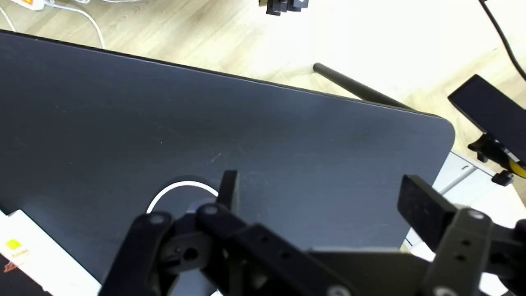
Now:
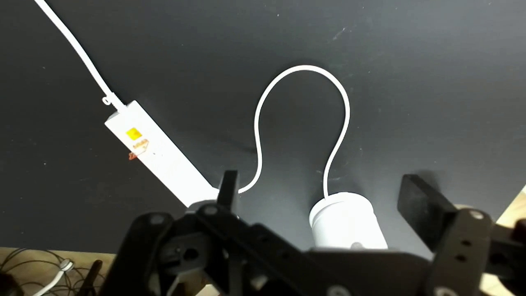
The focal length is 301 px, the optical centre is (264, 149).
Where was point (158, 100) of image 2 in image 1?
[44, 209]
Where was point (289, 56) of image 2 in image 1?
[173, 174]
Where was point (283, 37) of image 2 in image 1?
[167, 159]
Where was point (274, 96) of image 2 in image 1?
[162, 205]
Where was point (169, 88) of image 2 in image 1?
[56, 199]
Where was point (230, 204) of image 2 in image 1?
on the gripper
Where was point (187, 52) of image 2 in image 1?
[75, 169]
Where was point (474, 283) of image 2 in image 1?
on the gripper
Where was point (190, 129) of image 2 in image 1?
[78, 234]
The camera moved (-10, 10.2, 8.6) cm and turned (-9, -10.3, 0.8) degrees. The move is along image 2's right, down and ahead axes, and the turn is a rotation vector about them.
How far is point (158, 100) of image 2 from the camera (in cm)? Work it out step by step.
Match in image 1: (44, 209)
Lens distortion: small
Corrected for the turn = (44, 209) rotated by (9, 10.3, -0.8) degrees = (122, 160)
Shift in y = 160 − 100 = 60 px
Pixels from centre = 160 − 149 = 11 px
Depth = (focal length × move down − pixels from centre × move ahead) ÷ shift = (301 × 10.2 − 11 × 8.6) ÷ 60 = (3070.2 − 94.6) ÷ 60 = 2975.6 ÷ 60 = 49.6 cm
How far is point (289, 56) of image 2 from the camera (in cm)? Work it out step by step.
Match in image 1: (173, 174)
Lens distortion: small
Corrected for the turn = (173, 174) rotated by (9, 10.3, -0.8) degrees = (230, 127)
Shift in y = 127 − 56 = 71 px
Pixels from centre = 127 − 149 = -22 px
Depth = (focal length × move down − pixels from centre × move ahead) ÷ shift = (301 × 10.2 − (-22) × 8.6) ÷ 71 = (3070.2 − (-189.2)) ÷ 71 = 3259.4 ÷ 71 = 45.9 cm
